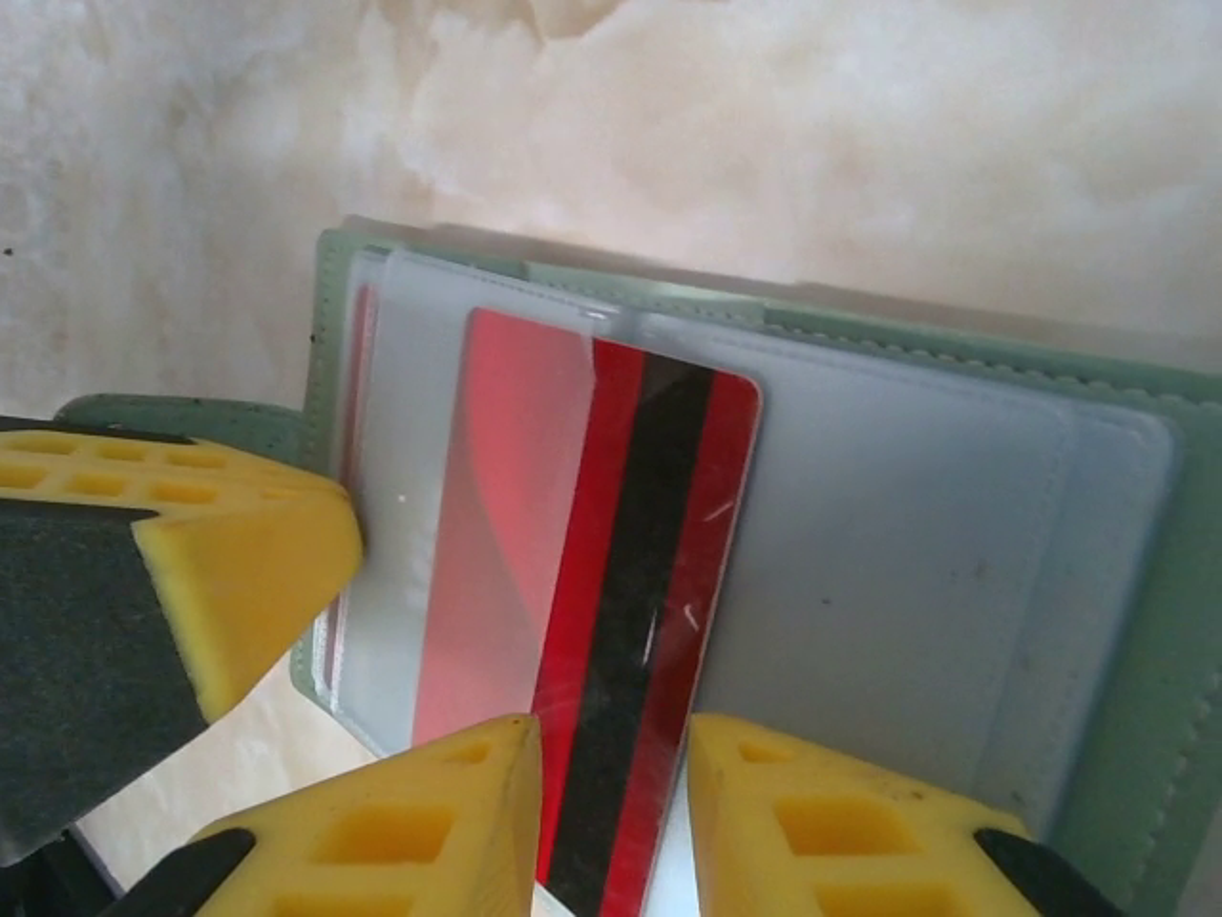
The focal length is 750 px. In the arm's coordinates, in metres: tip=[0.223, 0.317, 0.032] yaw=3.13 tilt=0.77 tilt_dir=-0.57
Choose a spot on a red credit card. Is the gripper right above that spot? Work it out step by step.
Red credit card: at (600, 453)
Where the gripper would land: (664, 724)
Gap right in the image ≈ -0.010 m
Gap up in the image ≈ 0.036 m
Image right, in the arm's axes = (cos(yaw), sin(yaw)) = (cos(3.13), sin(3.13)) = (-1.000, 0.012)
Image up, in the arm's axes = (-sin(yaw), cos(yaw)) = (-0.012, -1.000)
Move = gap right × image right + gap up × image up = -0.010 × (-1.000, 0.012) + 0.036 × (-0.012, -1.000) = (0.010, -0.036) m
New position = tip + move = (0.223, 0.317) + (0.010, -0.036) = (0.233, 0.281) m
Distance to move = √(0.010² + (-0.036)²) = 0.037 m
Lined up (within 0.02 m)? 0.037 ≥ 0.02, so no
